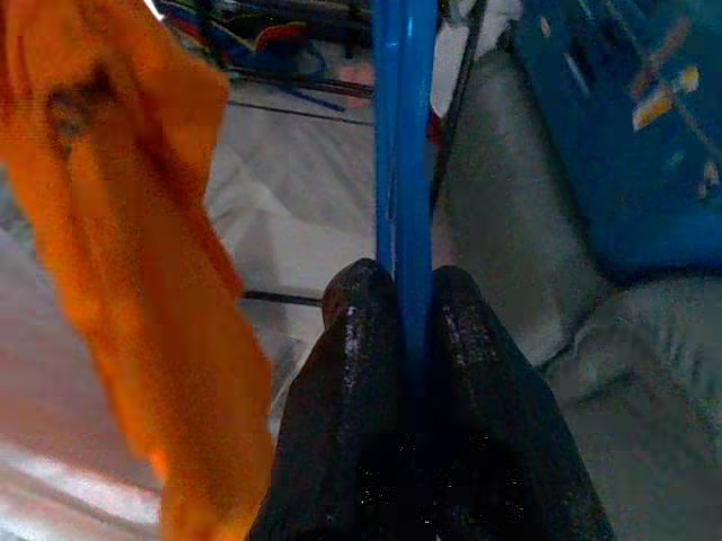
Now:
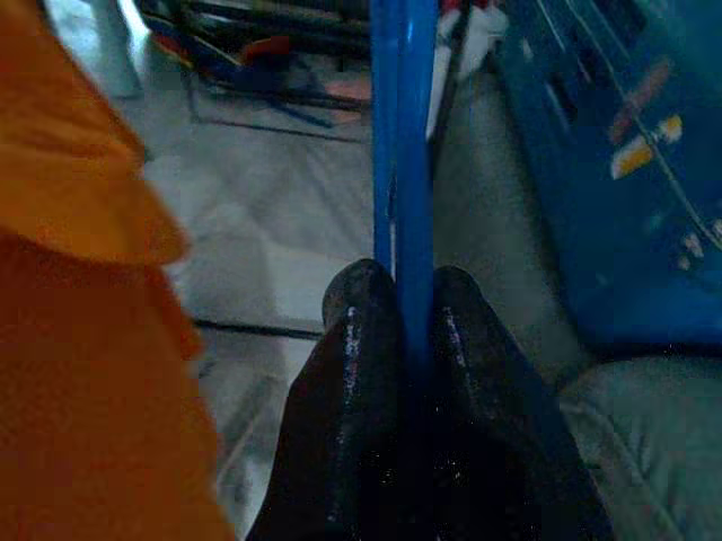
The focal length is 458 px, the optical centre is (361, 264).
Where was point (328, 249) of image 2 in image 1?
[346, 224]
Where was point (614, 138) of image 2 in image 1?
[634, 95]
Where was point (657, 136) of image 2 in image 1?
[676, 88]
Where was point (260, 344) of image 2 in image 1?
[284, 311]
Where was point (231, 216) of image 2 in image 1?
[252, 193]
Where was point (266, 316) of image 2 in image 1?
[290, 285]
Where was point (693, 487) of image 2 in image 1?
[708, 370]
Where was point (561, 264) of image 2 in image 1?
[584, 210]
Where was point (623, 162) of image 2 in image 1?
[643, 115]
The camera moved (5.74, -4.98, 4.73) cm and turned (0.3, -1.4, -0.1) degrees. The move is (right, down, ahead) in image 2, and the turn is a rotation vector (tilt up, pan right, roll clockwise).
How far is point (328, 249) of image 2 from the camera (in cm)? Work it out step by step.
Match in image 1: (346, 224)
Lens distortion: small
Corrected for the turn = (346, 224) rotated by (-0.3, 1.4, 0.1) degrees = (357, 226)
Parallax in x = 357 − 328 = 29 px
Pixels from centre = 357 − 361 = -4 px
Depth = (focal length × move right − pixels from centre × move ahead) / parallax = (458 × 5.74 − (-4) × 4.73) / 29 = (2628.92 − (-18.92)) / 29 = 2647.84 / 29 = 91.3 cm
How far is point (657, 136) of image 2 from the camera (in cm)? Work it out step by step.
Match in image 1: (676, 88)
Lens distortion: small
Corrected for the turn = (676, 88) rotated by (-0.3, 1.4, 0.1) degrees = (692, 88)
Parallax in y = 88 − 136 = -48 px
Pixels from centre = 88 − 264 = -176 px
Depth = (focal length × move down − pixels from centre × move ahead) / parallax = (458 × (-4.98) − (-176) × 4.73) / (-48) = (-2280.84 − (-832.48)) / (-48) = -1448.36 / (-48) = 30.2 cm
